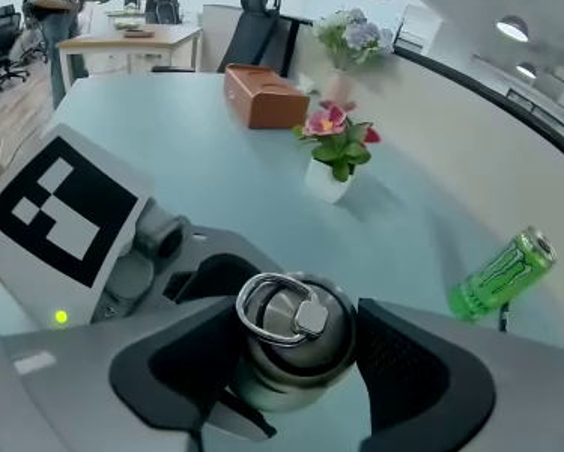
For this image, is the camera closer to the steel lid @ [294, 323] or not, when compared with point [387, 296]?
Yep.
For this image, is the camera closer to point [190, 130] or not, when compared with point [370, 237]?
Nope.
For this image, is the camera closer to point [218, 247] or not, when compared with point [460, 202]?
Yep.
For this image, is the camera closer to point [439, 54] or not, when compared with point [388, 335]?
Nope.
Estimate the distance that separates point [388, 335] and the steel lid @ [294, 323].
Roughly 0.042 m.
